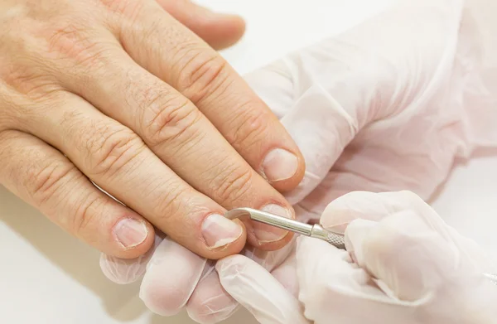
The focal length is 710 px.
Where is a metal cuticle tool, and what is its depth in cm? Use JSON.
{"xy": [288, 225], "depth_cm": 24.4}
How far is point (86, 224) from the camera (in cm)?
26.5
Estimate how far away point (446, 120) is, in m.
0.32
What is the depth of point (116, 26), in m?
0.31
